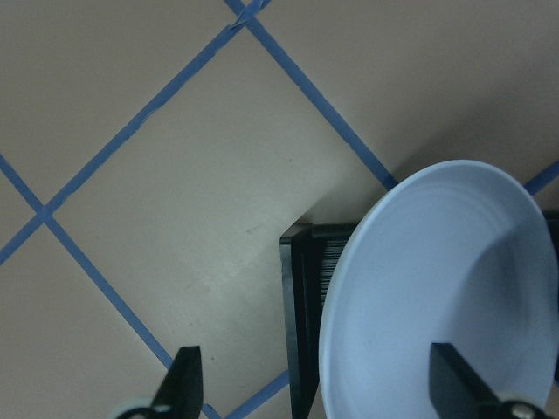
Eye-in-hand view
Input: How much lateral travel brings the tool tip in line with the plate at (449, 261)? (Unit: mm) No need to be exact. Reply in plain English.
Output: 89 mm to the right or so.
Input: up/down in my cam frame to face the plate at (449, 261)
Reply in plain English.
Output: The answer is up.
Input: Project the fingertip-to-plate at (449, 261) vector onto the approach axis: how long is it? (Unit: mm) No need to be exact. Reply in plain English.
Output: Looks like 85 mm.
